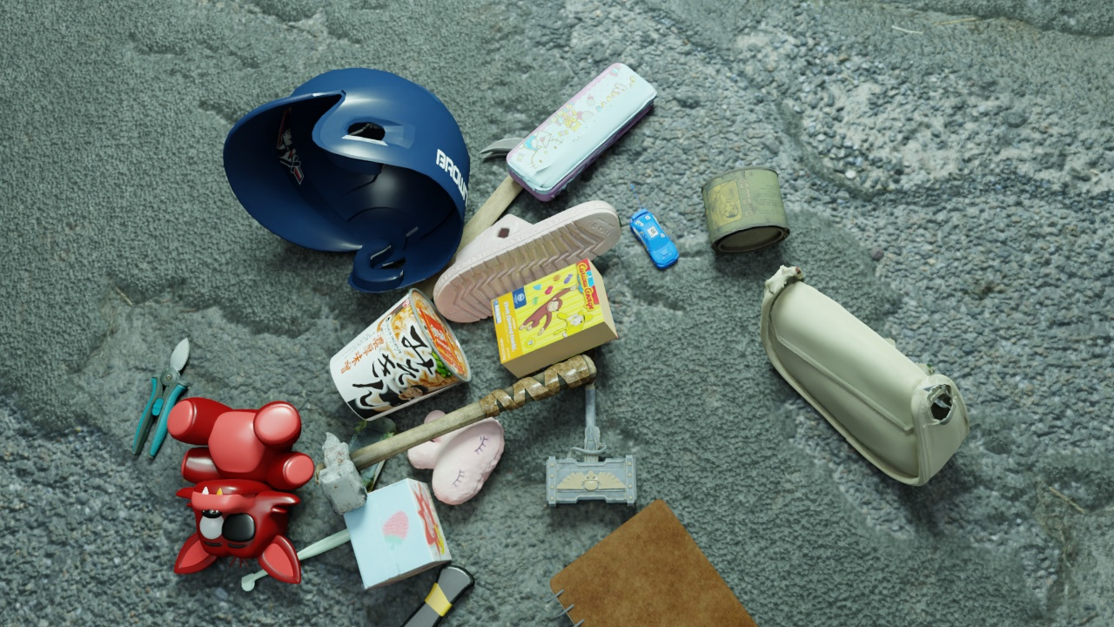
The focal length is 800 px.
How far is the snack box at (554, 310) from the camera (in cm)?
90.8
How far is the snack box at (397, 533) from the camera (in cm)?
86.6
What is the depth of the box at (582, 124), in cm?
98.4
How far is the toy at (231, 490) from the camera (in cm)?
88.9
